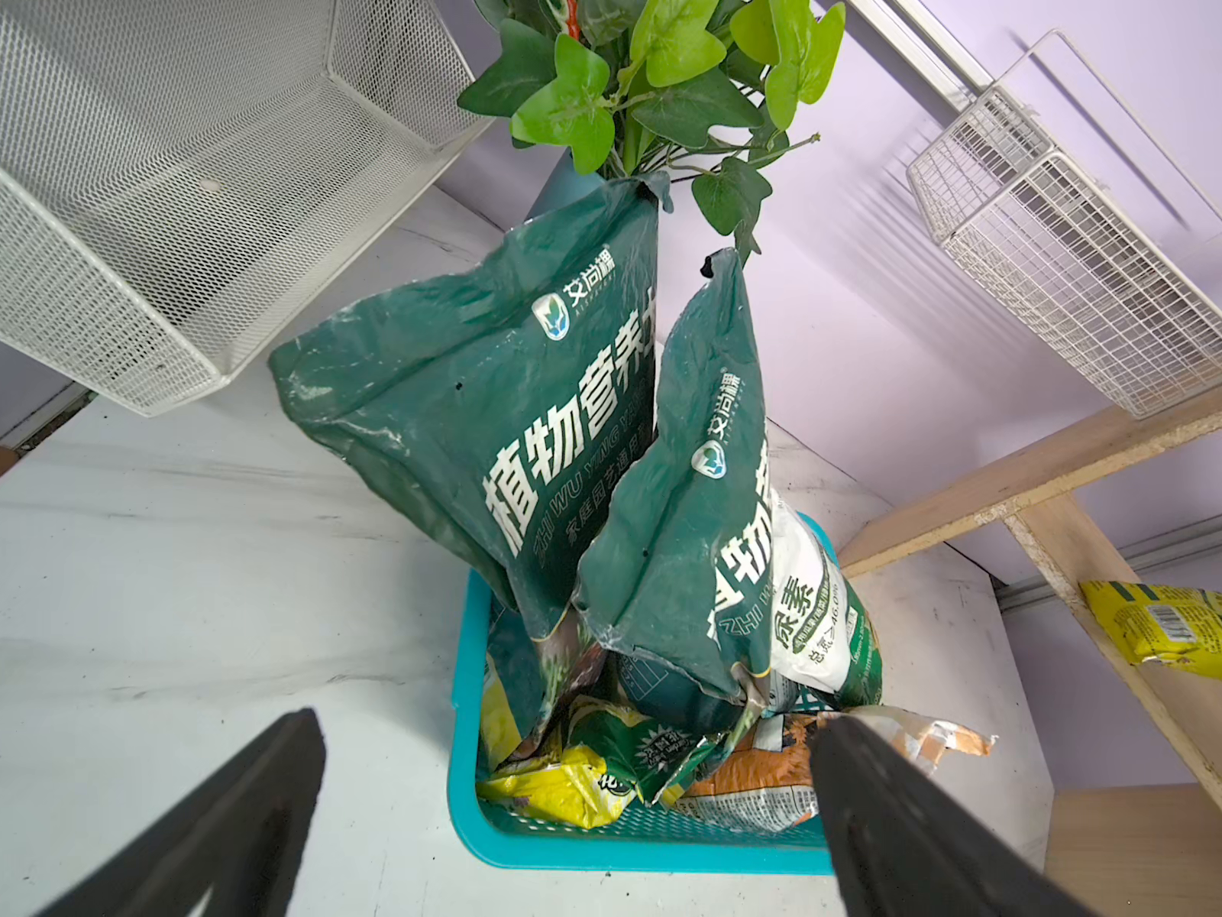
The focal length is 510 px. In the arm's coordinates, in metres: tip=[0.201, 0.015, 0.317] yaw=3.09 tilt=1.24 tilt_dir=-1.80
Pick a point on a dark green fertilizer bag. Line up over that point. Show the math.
Dark green fertilizer bag: at (473, 383)
Going straight down, the gripper lands at: (349, 877)
Gap right in the image: about -0.027 m (as if seen from straight overhead; perspective puts the point's pixel right of the landing spot)
Gap up in the image: about 0.104 m
Image right, in the arm's axes = (cos(yaw), sin(yaw)) = (cos(3.09), sin(3.09)) = (-0.999, 0.052)
Image up, in the arm's axes = (-sin(yaw), cos(yaw)) = (-0.052, -0.999)
Move = gap right * image right + gap up * image up = -0.027 * (-0.999, 0.052) + 0.104 * (-0.052, -0.999) = (0.022, -0.105) m
New position = tip + move = (0.201, 0.015) + (0.022, -0.105) = (0.223, -0.090) m
Distance to move = sqrt(0.022^2 + (-0.105)^2) = 0.107 m
Lined up already (within 0.02 m)? 0.107 >= 0.02, so no
